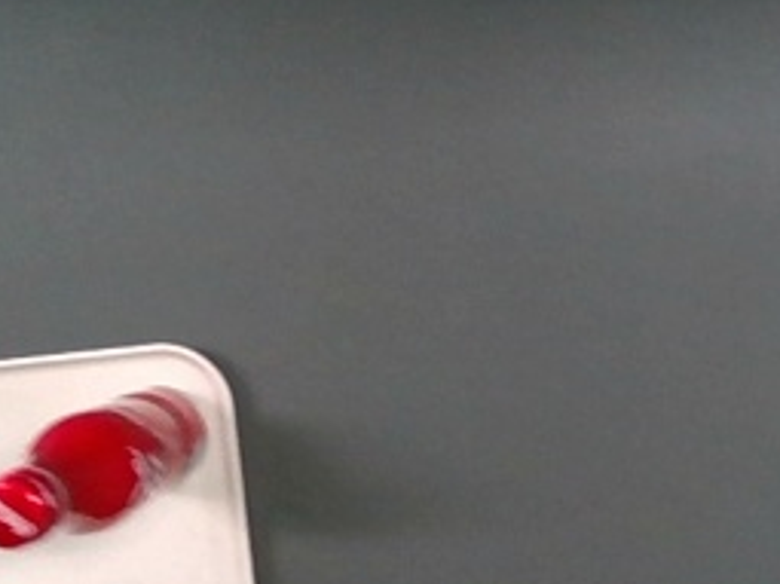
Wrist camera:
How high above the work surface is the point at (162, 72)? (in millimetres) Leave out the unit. 0
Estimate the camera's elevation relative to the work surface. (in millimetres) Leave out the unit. 606
